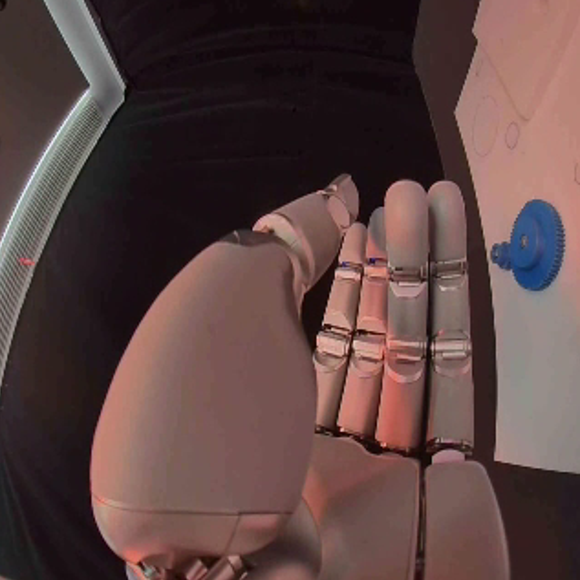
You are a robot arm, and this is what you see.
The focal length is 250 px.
From the viewpoint of this photo, pixel (121, 171) is 38.4 inches away.
The z-distance from the camera to pixel (88, 187) is 39.3 inches.
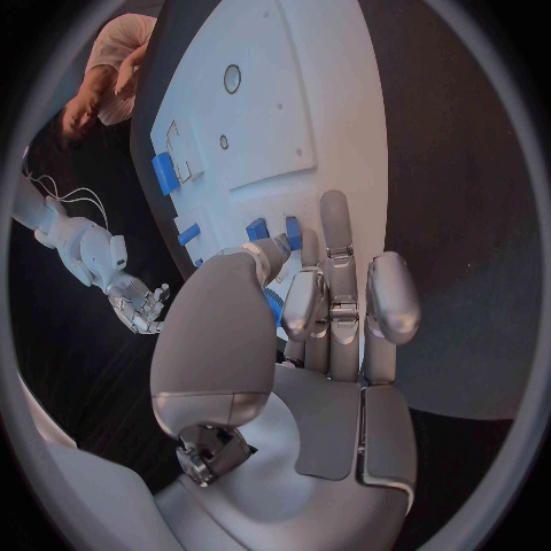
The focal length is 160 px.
From the viewpoint of this photo, pixel (278, 199) is 5.1 inches away.
The z-distance from the camera to pixel (372, 132) is 2.8 inches.
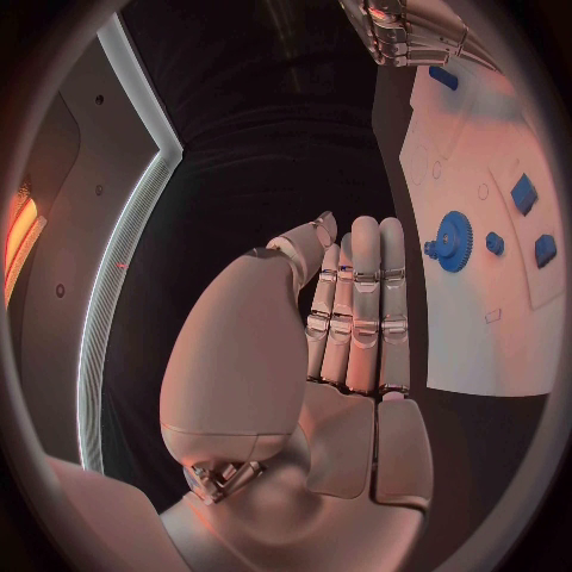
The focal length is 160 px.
From the viewpoint of this photo, pixel (173, 285) is 30.2 inches away.
The z-distance from the camera to pixel (221, 123) is 41.8 inches.
